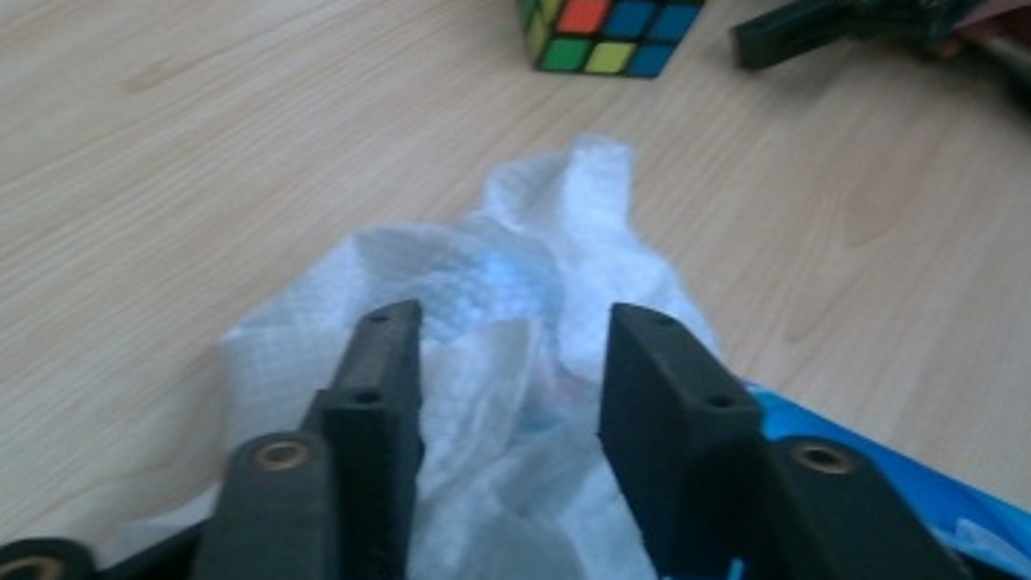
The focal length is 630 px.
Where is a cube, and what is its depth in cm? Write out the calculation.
Location: (599, 30)
Endpoints: (527, 33), (685, 33)
Apparent size = 685 - 527 = 158 px
True size: about 6.1 cm
Distance = focal length * true size / apparent size = 630 * 6.1 / 158 = 24.3 cm
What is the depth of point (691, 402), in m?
0.07
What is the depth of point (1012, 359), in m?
0.24
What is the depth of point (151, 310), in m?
0.18
